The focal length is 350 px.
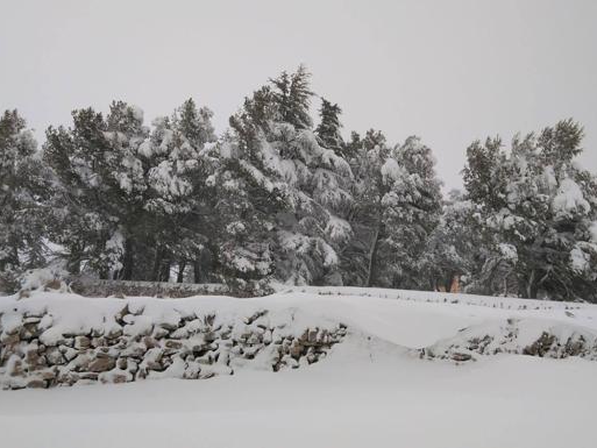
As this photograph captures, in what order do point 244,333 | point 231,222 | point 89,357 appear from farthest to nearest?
point 231,222, point 244,333, point 89,357

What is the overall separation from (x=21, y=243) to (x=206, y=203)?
41.1ft

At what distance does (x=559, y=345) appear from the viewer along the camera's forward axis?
7.73 metres

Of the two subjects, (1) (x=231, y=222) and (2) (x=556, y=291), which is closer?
(1) (x=231, y=222)

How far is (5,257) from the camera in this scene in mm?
20687

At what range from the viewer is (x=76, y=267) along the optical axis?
65.2ft

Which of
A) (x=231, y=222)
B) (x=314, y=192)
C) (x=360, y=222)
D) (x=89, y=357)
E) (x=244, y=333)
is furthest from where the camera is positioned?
(x=360, y=222)

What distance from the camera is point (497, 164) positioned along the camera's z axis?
2129 cm

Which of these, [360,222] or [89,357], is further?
[360,222]

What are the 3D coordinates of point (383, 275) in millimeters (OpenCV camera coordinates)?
(6365, 3868, 26914)

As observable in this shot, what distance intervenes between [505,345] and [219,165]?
619 inches

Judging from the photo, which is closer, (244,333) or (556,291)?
(244,333)

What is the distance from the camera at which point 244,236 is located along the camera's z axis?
1717cm

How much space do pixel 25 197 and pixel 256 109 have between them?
1580 cm

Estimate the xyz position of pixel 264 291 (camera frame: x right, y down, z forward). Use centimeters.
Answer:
(-156, 307, 1600)

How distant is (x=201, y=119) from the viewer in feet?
73.9

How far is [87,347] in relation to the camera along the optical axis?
474cm

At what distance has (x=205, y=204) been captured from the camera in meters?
21.6

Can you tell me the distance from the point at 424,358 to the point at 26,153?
85.9 feet

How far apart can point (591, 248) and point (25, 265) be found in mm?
31575

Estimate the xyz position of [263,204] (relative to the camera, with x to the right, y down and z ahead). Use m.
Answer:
(-1.81, -1.01, 17.90)

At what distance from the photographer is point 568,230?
20.8 m

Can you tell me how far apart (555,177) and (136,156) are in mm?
24188
